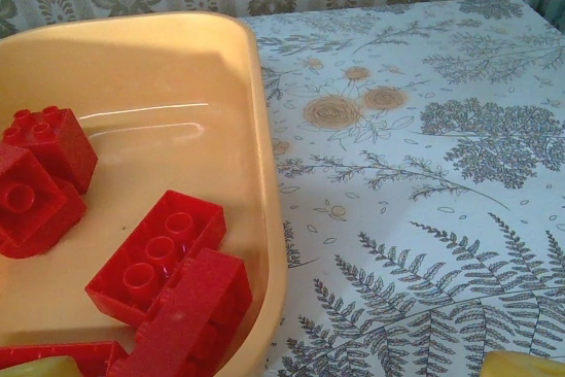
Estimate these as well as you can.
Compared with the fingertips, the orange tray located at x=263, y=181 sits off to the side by 0.2 inches left.
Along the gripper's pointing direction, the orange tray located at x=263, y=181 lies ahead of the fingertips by 2.7 inches.
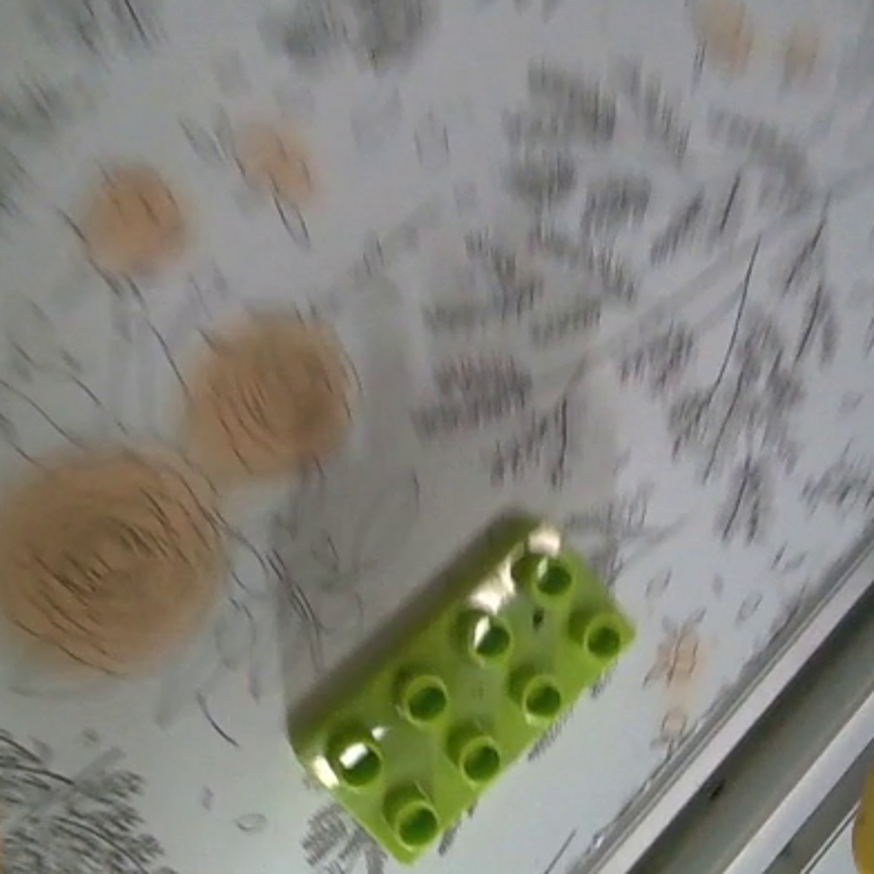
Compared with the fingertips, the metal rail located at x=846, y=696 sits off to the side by 3.8 inches right.
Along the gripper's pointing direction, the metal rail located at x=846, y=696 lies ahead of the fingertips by 3.5 inches.
